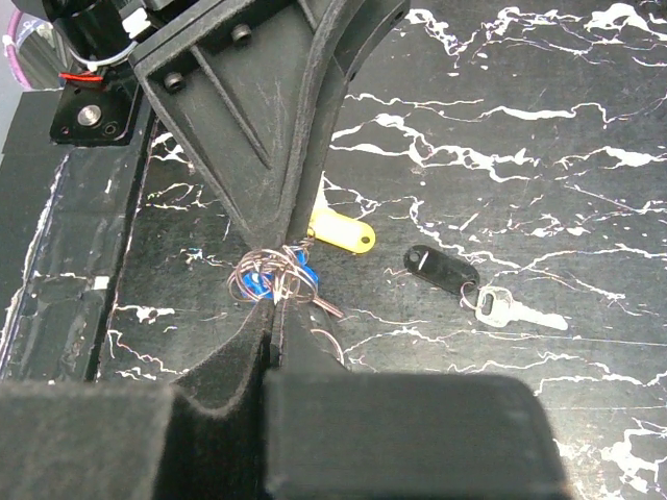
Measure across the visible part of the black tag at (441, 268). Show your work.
Physical size ≈ 4.8 cm
Edges: (408, 252), (477, 286)
Size in the image = √((477 - 408)² + (286 - 252)²) = 77 px
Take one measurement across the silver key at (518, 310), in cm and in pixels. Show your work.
Physical size ≈ 5.1 cm
Edges: (478, 303), (564, 320)
Size in the image = √((564 - 478)² + (320 - 303)²) = 88 px
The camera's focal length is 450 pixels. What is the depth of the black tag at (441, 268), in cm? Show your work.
Depth = focal length × physical size / size in the image = 450 × 4.8 / 77 = 28.1 cm
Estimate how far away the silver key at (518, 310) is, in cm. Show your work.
Depth = focal length × physical size / size in the image = 450 × 5.1 / 88 = 26.1 cm
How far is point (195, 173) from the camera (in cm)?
34.1
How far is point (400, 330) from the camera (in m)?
0.281
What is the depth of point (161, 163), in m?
0.349
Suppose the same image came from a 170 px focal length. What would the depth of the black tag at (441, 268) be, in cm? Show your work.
Depth = focal length × physical size / size in the image = 170 × 4.8 / 77 = 10.6 cm
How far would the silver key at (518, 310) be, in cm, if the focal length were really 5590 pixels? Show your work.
Depth = focal length × physical size / size in the image = 5590 × 5.1 / 88 = 324.0 cm
